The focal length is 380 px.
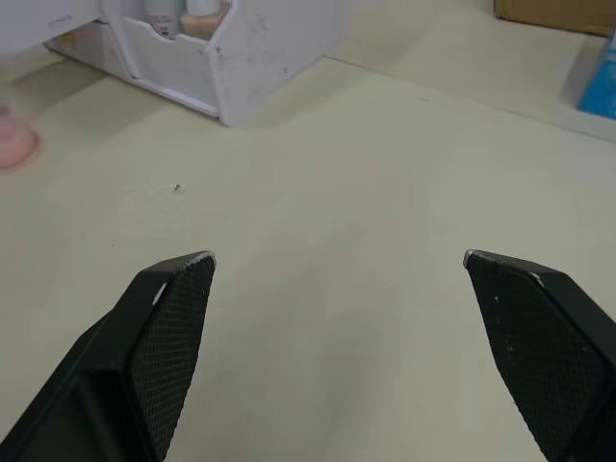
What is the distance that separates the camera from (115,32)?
32.0cm

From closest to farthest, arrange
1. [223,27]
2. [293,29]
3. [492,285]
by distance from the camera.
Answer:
[492,285]
[223,27]
[293,29]

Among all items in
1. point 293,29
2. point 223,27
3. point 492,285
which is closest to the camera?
point 492,285

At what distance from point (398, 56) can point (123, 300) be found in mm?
392

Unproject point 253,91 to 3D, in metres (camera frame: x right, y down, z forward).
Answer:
(-0.046, -0.117, 0.325)

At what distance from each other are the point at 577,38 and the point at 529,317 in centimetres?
46.6

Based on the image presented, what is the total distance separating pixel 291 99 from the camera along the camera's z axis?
340 millimetres

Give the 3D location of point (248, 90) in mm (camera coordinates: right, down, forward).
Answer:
(-50, -116, 320)

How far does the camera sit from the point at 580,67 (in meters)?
0.362

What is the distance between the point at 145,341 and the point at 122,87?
14.61 inches

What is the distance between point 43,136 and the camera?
313mm

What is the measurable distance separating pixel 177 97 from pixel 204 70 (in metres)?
0.053

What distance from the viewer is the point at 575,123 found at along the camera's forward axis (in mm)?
306

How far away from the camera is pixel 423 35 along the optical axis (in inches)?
16.37

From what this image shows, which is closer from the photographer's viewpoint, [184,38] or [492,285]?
[492,285]

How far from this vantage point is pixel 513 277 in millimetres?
81

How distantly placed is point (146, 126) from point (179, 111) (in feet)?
0.105

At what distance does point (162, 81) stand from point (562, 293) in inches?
13.75

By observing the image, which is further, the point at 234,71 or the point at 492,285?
the point at 234,71

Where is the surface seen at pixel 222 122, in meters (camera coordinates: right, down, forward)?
(-0.071, -0.088, 0.316)

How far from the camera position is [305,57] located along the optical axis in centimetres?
36.7

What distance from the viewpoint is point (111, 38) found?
12.83 inches
